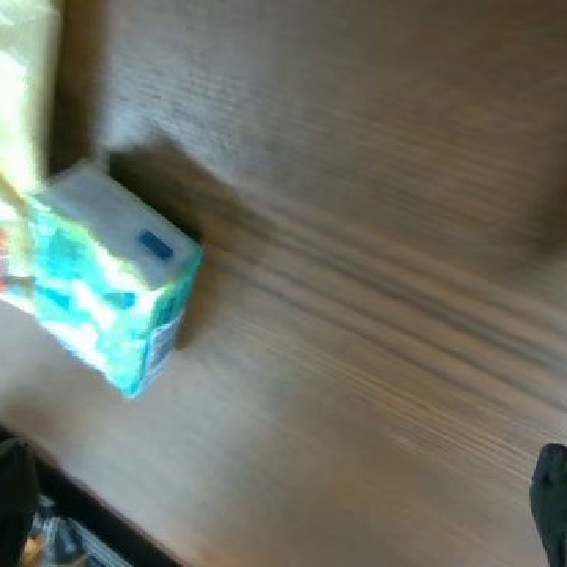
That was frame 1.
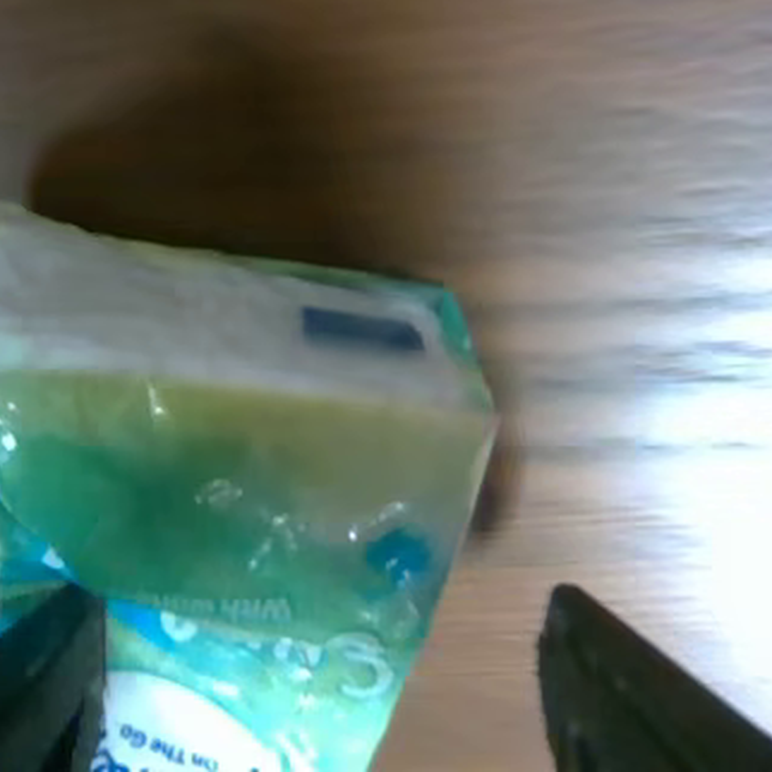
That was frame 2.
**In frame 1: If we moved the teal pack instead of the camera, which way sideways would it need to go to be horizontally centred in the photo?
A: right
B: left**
A

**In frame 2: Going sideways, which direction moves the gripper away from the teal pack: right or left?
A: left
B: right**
B

